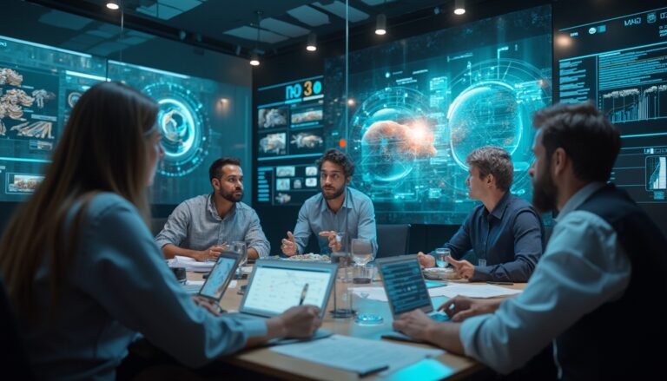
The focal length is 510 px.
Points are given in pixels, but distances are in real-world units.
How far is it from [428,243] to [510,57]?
1822 mm

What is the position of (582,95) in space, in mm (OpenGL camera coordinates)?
(1929, 734, -3934)

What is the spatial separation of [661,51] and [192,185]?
15.3 feet

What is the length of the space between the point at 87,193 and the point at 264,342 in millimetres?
575

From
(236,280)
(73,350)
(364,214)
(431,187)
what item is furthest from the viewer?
(431,187)

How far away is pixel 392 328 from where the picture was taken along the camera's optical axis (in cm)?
151

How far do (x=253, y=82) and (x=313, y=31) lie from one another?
1269 mm

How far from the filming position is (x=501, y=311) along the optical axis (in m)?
1.23

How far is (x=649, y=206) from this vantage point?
3682mm

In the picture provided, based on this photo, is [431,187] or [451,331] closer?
[451,331]

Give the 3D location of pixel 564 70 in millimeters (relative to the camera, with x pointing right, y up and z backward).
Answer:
(1841, 953, -4035)

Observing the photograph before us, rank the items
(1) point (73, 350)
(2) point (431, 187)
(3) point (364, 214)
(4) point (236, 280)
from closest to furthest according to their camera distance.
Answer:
(1) point (73, 350) → (4) point (236, 280) → (3) point (364, 214) → (2) point (431, 187)

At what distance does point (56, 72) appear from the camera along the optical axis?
15.7 ft

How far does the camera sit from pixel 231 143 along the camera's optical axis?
20.7 ft

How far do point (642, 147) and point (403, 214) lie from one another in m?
2.09

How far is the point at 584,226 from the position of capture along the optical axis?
1183mm

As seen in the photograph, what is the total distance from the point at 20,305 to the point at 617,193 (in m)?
1.45

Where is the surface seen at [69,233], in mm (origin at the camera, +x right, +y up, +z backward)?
(-577, -95, -1107)

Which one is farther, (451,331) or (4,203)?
(4,203)

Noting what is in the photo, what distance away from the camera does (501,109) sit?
4355 mm

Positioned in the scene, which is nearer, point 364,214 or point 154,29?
point 364,214

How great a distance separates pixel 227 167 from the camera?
3840 mm

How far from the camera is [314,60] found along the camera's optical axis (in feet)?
19.1
